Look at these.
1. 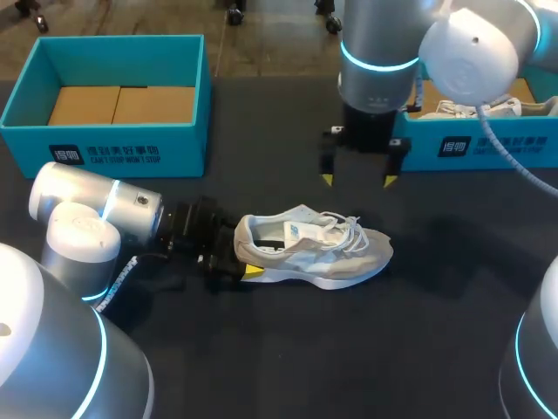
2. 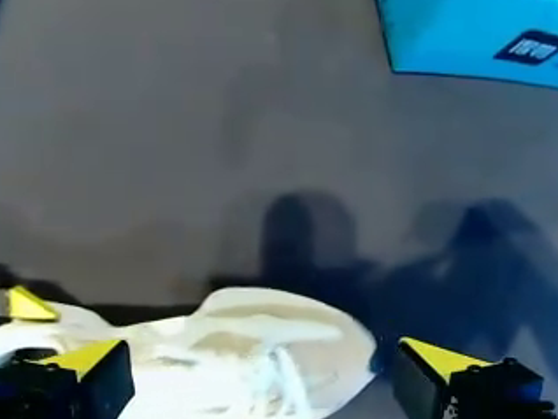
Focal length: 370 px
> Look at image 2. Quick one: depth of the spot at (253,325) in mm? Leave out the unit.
213
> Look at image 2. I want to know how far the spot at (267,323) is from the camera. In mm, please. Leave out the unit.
215
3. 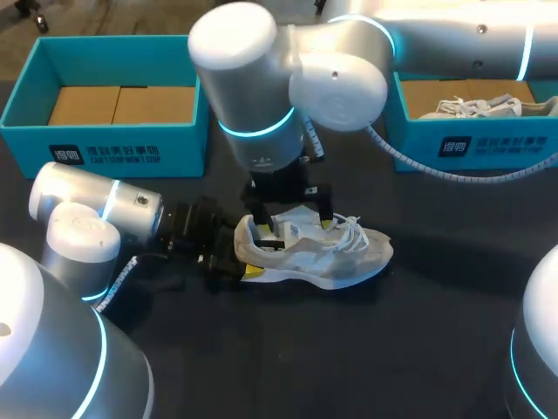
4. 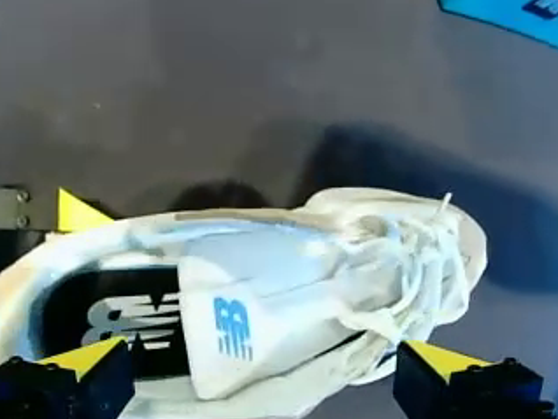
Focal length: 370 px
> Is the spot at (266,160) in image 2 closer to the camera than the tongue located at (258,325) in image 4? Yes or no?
No
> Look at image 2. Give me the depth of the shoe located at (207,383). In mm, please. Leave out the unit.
178
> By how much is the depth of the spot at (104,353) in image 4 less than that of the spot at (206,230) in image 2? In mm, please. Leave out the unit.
186
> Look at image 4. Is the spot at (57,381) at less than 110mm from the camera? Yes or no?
Yes
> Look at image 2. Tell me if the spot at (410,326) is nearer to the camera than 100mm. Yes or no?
No
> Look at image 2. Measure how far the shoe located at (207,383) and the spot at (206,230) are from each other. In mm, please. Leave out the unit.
123
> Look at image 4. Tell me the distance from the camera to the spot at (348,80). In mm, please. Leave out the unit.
258
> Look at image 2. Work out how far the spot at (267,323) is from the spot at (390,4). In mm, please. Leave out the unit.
265
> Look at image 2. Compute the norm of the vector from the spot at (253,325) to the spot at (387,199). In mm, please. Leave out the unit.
143
